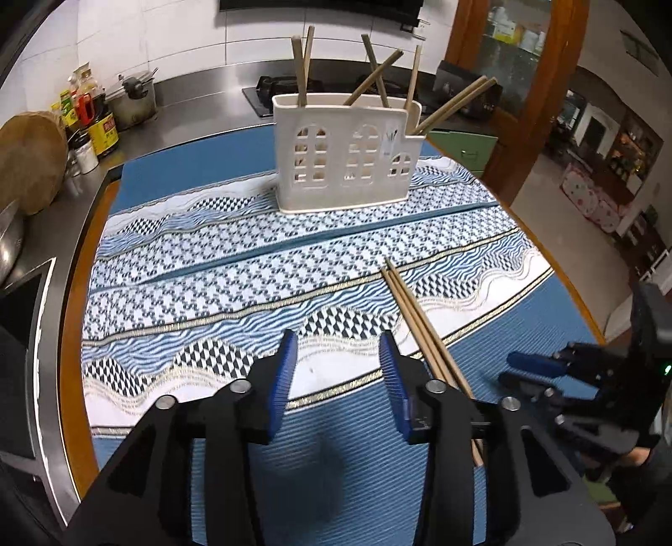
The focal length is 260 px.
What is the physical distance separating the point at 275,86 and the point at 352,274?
776 millimetres

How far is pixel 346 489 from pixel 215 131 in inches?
28.87

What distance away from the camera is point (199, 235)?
28.8 centimetres

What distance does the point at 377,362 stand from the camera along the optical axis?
0.226 meters

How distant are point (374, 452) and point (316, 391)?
0.245 feet

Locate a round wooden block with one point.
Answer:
[30,159]

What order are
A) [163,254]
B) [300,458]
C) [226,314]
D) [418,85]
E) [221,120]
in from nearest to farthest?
[300,458], [226,314], [163,254], [221,120], [418,85]

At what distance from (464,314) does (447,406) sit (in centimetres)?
23.2

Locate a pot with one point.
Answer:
(132, 98)

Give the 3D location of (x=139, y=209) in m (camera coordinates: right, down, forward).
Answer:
(-0.313, -0.098, 0.310)

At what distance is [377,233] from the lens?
1.057 feet

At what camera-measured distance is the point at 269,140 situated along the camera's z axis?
1.455ft

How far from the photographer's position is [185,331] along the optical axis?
0.708ft

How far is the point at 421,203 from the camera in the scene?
373mm

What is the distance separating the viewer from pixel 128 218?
0.295 m

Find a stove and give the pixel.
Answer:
(269,94)

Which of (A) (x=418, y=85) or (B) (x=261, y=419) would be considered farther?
(A) (x=418, y=85)

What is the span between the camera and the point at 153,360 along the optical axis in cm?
19.1

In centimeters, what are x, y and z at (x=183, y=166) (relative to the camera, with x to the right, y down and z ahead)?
(-28.0, -18.9, 37.8)

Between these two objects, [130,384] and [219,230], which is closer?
[130,384]
